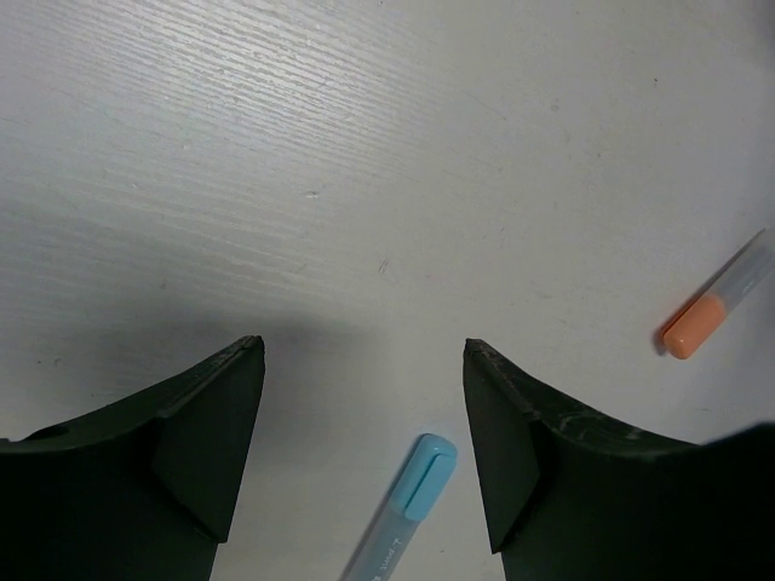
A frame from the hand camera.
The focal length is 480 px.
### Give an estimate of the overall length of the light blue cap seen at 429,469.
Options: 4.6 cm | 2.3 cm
4.6 cm

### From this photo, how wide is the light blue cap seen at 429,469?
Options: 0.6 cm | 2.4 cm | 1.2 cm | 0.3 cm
2.4 cm

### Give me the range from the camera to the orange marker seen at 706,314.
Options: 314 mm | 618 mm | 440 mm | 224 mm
314 mm

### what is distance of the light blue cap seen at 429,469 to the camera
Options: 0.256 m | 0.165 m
0.256 m

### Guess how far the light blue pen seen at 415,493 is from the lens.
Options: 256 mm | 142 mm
256 mm

